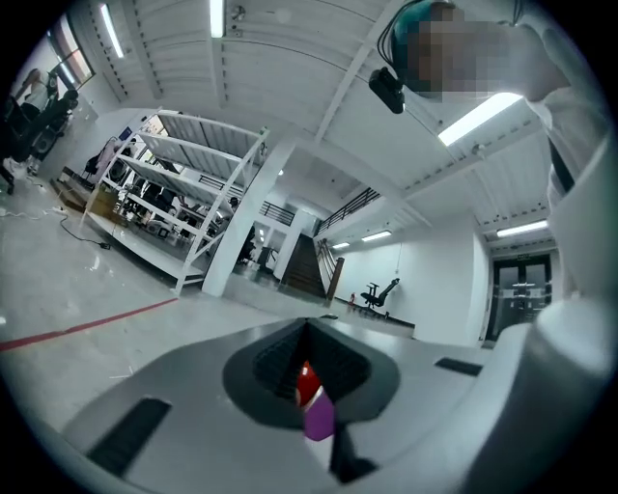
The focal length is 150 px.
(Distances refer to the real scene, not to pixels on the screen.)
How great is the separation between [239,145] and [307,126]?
120.3 centimetres

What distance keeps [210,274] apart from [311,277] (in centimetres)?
334.2

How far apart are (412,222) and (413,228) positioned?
21.7 cm

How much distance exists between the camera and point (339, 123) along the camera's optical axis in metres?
1.812

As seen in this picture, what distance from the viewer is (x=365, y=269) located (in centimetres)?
479.5

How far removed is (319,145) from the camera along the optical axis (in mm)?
2155

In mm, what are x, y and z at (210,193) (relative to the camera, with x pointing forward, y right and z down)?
(1250, -973, -536)

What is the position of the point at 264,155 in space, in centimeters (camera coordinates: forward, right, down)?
(177.3, -59.7, -125.9)

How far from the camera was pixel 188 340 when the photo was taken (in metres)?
0.574

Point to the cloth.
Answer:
(319, 419)

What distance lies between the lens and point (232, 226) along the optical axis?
1607 millimetres

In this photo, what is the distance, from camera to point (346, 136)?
6.565 feet

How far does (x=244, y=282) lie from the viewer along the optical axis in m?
1.681

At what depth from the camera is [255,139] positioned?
145.6 centimetres

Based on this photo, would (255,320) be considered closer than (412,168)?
Yes

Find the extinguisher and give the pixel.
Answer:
[306, 384]

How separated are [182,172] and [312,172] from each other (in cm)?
601.4

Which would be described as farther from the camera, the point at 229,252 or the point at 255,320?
the point at 229,252

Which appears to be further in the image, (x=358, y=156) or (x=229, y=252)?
(x=358, y=156)

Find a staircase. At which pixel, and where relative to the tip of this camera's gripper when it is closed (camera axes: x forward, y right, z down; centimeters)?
(304,265), offset (491.4, -10.5, 60.8)
